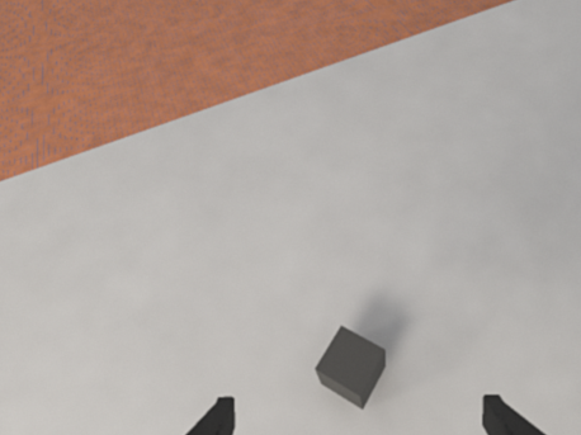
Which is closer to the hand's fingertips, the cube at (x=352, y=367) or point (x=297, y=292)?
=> The cube at (x=352, y=367)
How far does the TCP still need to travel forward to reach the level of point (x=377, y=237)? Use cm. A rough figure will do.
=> Around 16 cm
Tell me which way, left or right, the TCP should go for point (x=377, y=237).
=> Right
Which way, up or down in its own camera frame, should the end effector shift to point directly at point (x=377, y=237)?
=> Up
